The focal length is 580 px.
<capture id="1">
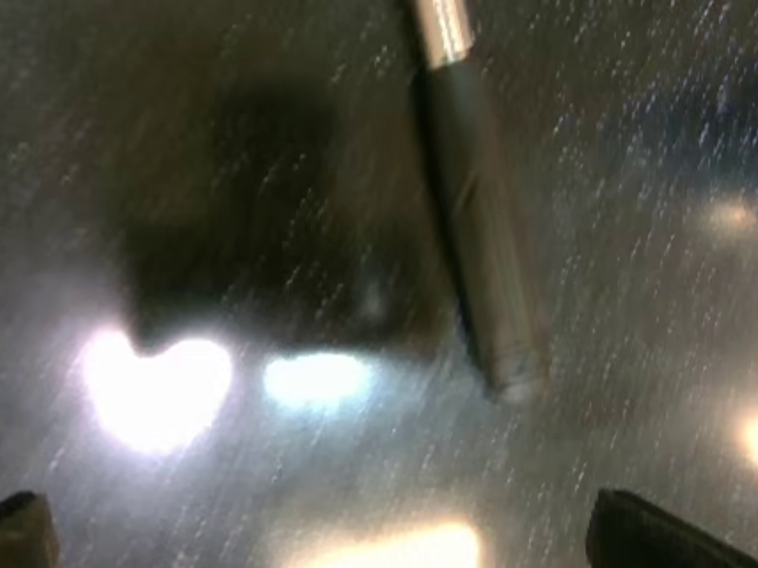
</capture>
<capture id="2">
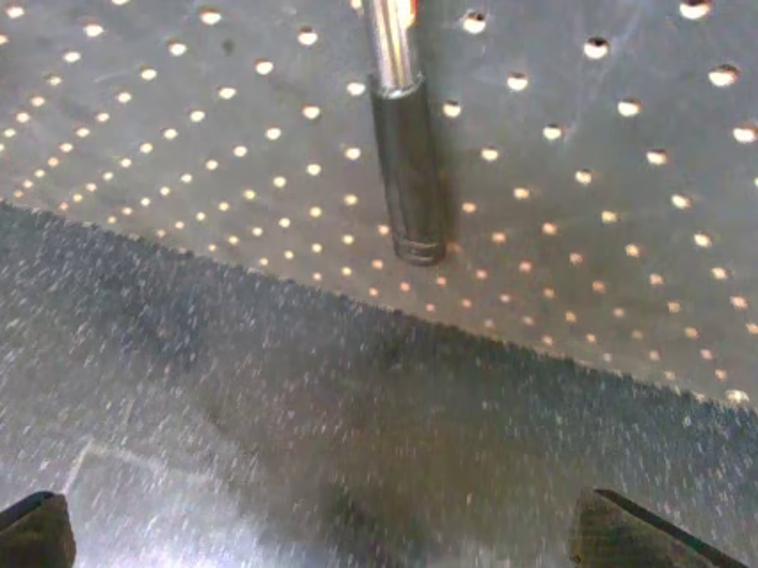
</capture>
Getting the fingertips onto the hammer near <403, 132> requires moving 20 mm right, 46 mm up and 86 mm forward.
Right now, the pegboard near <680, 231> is 132 mm from the gripper tips.
